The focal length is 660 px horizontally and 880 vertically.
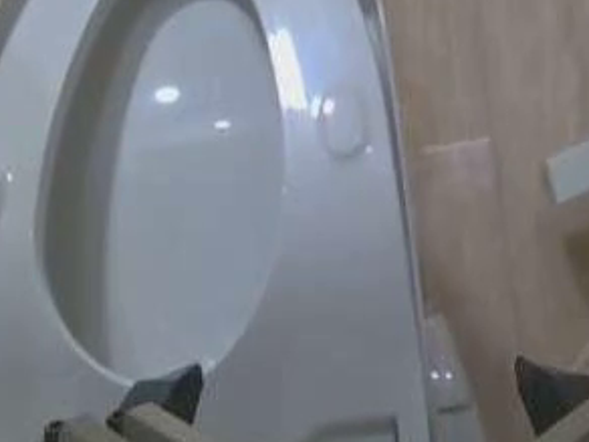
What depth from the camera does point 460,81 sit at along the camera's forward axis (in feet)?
2.53

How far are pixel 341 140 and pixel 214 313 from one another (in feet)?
0.48

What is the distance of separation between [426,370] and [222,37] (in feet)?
0.95

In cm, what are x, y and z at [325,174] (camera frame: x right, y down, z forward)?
(2.2, -2.4, 44.8)

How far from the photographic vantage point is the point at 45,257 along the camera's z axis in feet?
1.73

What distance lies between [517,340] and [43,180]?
52.4 centimetres

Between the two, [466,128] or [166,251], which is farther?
[466,128]

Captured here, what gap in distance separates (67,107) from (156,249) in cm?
12.1

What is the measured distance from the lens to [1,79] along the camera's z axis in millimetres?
584

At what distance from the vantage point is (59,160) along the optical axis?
0.56 meters

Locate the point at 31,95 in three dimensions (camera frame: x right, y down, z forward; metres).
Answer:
(-0.223, -0.081, 0.565)

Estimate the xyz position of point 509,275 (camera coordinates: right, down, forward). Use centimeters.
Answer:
(25.3, 4.8, 75.2)

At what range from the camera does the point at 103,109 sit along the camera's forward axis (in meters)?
0.59

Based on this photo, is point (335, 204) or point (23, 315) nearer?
point (335, 204)

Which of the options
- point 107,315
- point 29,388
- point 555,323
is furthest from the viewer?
point 555,323

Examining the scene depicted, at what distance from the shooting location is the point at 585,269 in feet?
2.39

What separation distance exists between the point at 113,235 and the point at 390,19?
1.345 ft

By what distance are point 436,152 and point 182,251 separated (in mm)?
363

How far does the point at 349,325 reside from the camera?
425mm

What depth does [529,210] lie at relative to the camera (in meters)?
0.75

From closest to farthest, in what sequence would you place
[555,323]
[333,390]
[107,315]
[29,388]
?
[333,390]
[29,388]
[107,315]
[555,323]

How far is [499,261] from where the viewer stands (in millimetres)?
755

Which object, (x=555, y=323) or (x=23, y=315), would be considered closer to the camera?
(x=23, y=315)
